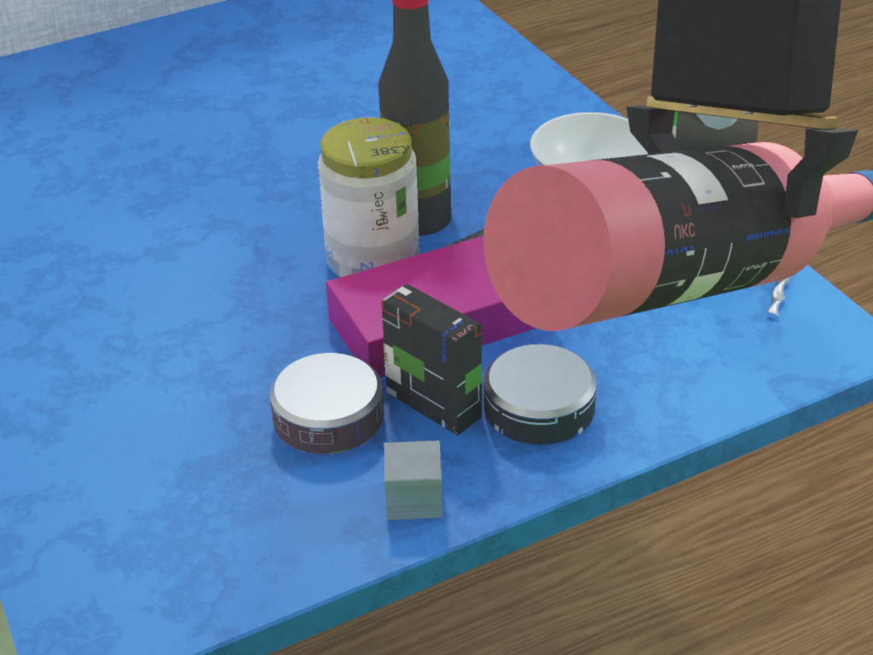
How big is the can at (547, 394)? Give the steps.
Real size ~ 8.3 cm
Opposite edges: (483, 394), (595, 394)
Size in the image = 595 - 483 = 112 px
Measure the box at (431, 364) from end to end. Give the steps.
Real size ~ 9.8 cm
Opposite edges: (431, 296), (432, 419)
Size in the image = sqrt((432 - 431)**2 + (419 - 296)**2) = 123 px
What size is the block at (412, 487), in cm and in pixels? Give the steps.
Real size ~ 5.4 cm
Opposite edges: (411, 442), (414, 519)
Size in the image = sqrt((414 - 411)**2 + (519 - 442)**2) = 77 px
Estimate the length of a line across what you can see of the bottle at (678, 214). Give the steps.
Real size ~ 7.3 cm
Opposite edges: (671, 152), (688, 301)
Size in the image = sqrt((688 - 671)**2 + (301 - 152)**2) = 150 px
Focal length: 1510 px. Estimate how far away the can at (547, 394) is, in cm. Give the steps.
Depth = focal length * real size / size in the image = 1510 * 8.3 / 112 = 111.9 cm
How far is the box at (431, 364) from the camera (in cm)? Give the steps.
Depth = focal length * real size / size in the image = 1510 * 9.8 / 123 = 120.3 cm
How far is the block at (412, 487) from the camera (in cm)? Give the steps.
Depth = focal length * real size / size in the image = 1510 * 5.4 / 77 = 105.9 cm
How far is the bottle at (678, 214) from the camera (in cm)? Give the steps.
Depth = focal length * real size / size in the image = 1510 * 7.3 / 150 = 73.5 cm
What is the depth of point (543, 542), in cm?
213.2
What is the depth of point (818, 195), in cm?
76.9
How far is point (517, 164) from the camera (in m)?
1.438
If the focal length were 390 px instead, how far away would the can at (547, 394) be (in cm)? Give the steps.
Depth = focal length * real size / size in the image = 390 * 8.3 / 112 = 28.9 cm
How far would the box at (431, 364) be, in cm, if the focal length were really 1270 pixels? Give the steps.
Depth = focal length * real size / size in the image = 1270 * 9.8 / 123 = 101.2 cm
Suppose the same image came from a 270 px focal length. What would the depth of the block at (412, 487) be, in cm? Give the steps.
Depth = focal length * real size / size in the image = 270 * 5.4 / 77 = 18.9 cm
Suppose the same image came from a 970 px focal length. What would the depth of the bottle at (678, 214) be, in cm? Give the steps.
Depth = focal length * real size / size in the image = 970 * 7.3 / 150 = 47.2 cm
